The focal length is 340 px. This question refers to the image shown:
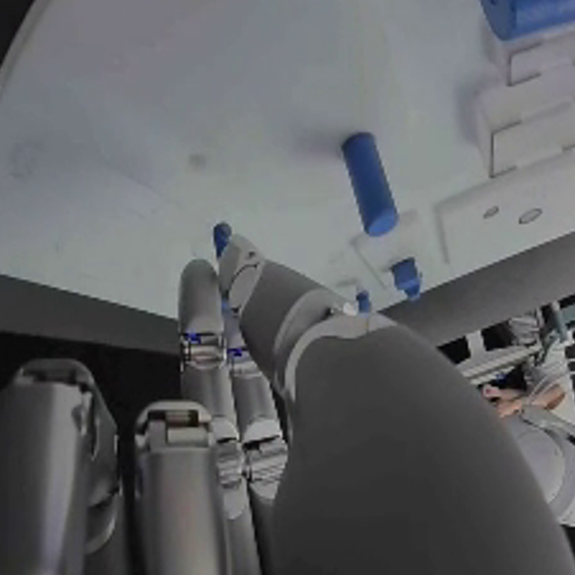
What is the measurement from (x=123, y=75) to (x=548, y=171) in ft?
0.841

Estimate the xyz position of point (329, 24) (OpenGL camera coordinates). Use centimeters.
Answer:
(1.4, 7.9, -11.6)

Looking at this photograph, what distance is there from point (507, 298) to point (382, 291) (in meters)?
0.305

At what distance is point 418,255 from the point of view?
0.938ft

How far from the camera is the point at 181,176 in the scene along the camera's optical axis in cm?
15.9

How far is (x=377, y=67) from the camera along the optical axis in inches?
5.32

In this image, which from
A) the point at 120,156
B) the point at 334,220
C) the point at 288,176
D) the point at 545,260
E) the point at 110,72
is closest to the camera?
the point at 110,72

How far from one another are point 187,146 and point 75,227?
78mm

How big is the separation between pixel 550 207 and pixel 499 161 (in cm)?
14.1

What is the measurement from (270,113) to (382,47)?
0.051 metres

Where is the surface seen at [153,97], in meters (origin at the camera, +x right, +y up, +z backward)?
(-0.050, 0.059, -0.121)

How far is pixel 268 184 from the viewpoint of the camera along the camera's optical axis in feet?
0.601

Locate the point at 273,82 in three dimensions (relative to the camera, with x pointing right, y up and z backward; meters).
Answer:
(-0.006, 0.067, -0.133)

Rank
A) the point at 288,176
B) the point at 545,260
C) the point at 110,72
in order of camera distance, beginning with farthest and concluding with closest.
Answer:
the point at 545,260 > the point at 288,176 > the point at 110,72

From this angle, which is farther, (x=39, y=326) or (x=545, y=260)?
(x=545, y=260)

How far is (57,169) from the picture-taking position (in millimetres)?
138

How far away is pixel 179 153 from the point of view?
148 millimetres

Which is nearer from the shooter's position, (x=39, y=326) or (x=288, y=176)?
(x=288, y=176)

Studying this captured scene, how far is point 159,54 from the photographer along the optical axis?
0.356 feet

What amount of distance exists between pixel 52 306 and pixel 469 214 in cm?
31.4

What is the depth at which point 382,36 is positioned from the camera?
0.123m

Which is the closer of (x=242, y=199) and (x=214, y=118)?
(x=214, y=118)

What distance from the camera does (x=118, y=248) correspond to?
0.643ft
